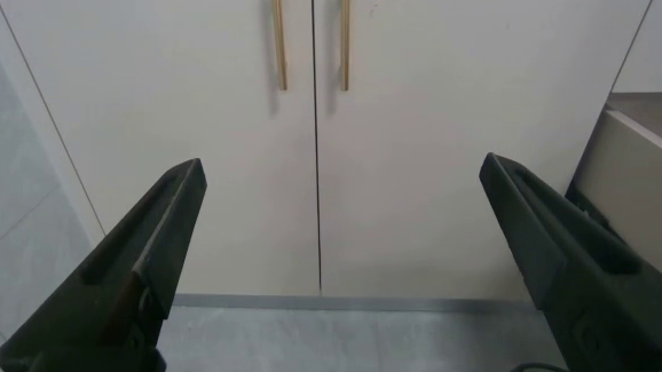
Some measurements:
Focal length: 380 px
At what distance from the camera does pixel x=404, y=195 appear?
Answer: 0.603 m
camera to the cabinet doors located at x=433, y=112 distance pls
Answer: 0.521 m
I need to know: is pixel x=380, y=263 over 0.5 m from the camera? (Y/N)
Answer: Y
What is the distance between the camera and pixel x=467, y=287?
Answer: 0.732 m
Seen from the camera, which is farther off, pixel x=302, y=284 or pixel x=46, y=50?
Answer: pixel x=302, y=284
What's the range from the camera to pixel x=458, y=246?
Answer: 0.669 m
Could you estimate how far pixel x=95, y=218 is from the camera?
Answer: 0.633 m
